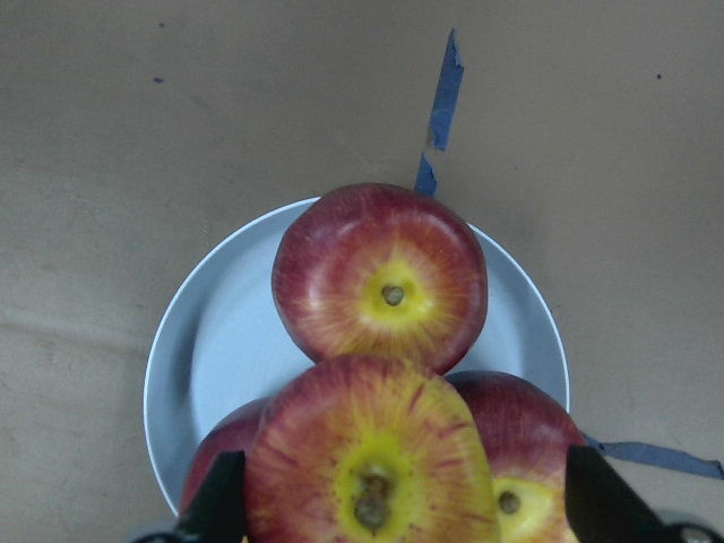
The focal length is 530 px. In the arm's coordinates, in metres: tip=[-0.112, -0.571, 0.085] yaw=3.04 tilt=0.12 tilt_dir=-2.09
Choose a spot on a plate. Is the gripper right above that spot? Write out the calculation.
Plate: at (222, 353)
Spot straight below the gripper: (403, 462)
Gap right in the picture ≈ -0.073 m
Gap up in the picture ≈ 0.023 m
Picture right, in the arm's axes = (cos(yaw), sin(yaw)) = (cos(3.04), sin(3.04)) = (-0.995, 0.101)
Picture up, in the arm's axes = (-sin(yaw), cos(yaw)) = (-0.101, -0.995)
Move = gap right × picture right + gap up × picture up = -0.073 × (-0.995, 0.101) + 0.023 × (-0.101, -0.995) = (0.070, -0.030) m
Goal = tip + move = (-0.112, -0.571) + (0.070, -0.030) = (-0.042, -0.601) m
Distance to move = √(0.070² + (-0.030)²) = 0.076 m
Lined up (within 0.02 m)? 0.076 ≥ 0.02, so no
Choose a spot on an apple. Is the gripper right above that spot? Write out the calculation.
Apple: at (378, 272)
Spot straight below the gripper: (403, 462)
Gap right in the picture ≈ -0.005 m
Gap up in the picture ≈ 0.058 m
Picture right, in the arm's axes = (cos(yaw), sin(yaw)) = (cos(3.04), sin(3.04)) = (-0.995, 0.101)
Picture up, in the arm's axes = (-sin(yaw), cos(yaw)) = (-0.101, -0.995)
Move = gap right × picture right + gap up × picture up = -0.005 × (-0.995, 0.101) + 0.058 × (-0.101, -0.995) = (-0.001, -0.058) m
Goal = tip + move = (-0.112, -0.571) + (-0.001, -0.058) = (-0.113, -0.629) m
Distance to move = √((-0.001)² + (-0.058)²) = 0.058 m
Lined up (within 0.02 m)? 0.058 ≥ 0.02, so no
